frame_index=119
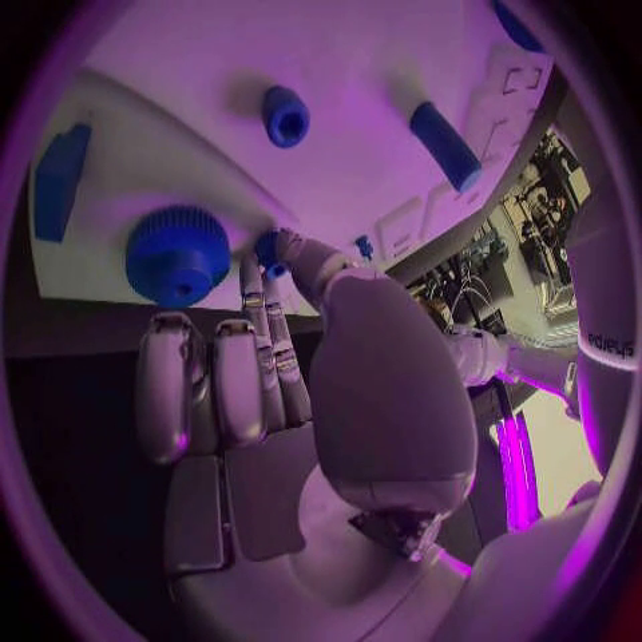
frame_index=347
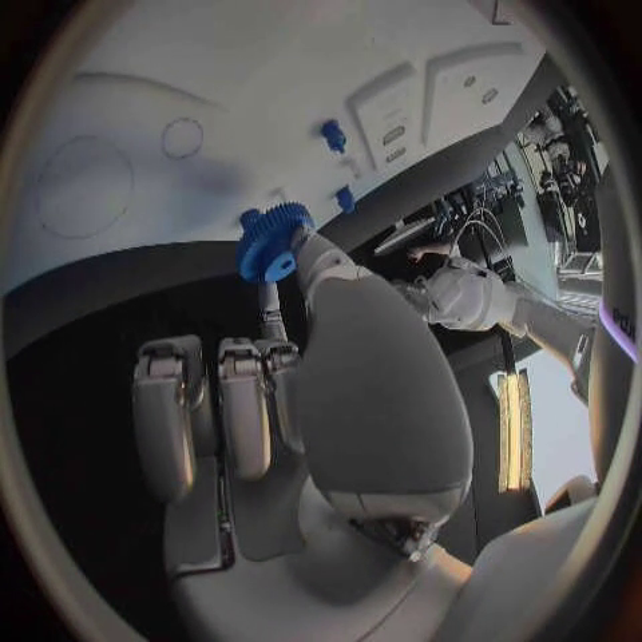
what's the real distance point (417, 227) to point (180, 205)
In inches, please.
64.8
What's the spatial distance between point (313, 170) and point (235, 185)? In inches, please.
3.0
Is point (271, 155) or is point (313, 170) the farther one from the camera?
point (313, 170)
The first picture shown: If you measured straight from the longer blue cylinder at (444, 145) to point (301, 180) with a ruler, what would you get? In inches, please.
2.8
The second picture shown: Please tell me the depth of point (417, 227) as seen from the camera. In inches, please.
51.6
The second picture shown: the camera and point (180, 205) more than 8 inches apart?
no
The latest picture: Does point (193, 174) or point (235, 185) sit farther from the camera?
point (235, 185)
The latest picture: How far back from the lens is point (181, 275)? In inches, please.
7.7
